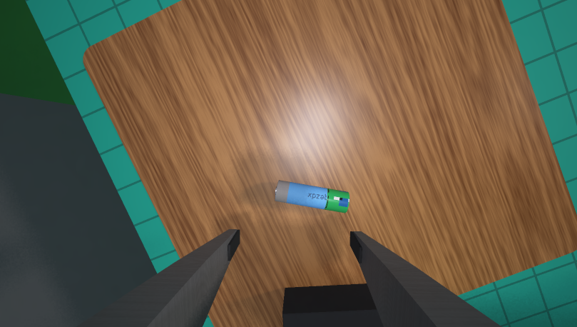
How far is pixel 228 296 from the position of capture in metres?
0.25

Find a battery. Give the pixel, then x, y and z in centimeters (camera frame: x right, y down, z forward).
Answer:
(312, 196), at (2.3, 3.1, 21.1)

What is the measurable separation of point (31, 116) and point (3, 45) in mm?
1139

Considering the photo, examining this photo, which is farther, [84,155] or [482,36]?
[84,155]

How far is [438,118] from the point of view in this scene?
0.714 ft

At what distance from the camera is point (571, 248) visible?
22.3 cm

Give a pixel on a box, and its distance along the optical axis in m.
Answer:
[330, 310], 0.204 m

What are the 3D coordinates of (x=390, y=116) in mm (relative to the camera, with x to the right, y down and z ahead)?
(102, -46, 220)

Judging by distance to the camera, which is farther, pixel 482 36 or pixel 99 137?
pixel 99 137

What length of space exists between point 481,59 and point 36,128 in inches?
31.16

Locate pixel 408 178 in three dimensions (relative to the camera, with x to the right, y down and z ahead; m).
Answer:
(0.122, 0.015, 0.225)

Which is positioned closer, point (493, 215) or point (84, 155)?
point (493, 215)

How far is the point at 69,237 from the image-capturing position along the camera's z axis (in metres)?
0.48

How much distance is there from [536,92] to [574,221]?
0.14 m

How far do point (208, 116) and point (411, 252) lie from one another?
25.3 cm

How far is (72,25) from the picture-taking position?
228 mm

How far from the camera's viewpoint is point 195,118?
9.06 inches

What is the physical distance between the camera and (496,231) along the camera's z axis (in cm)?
22.5

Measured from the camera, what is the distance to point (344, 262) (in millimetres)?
237
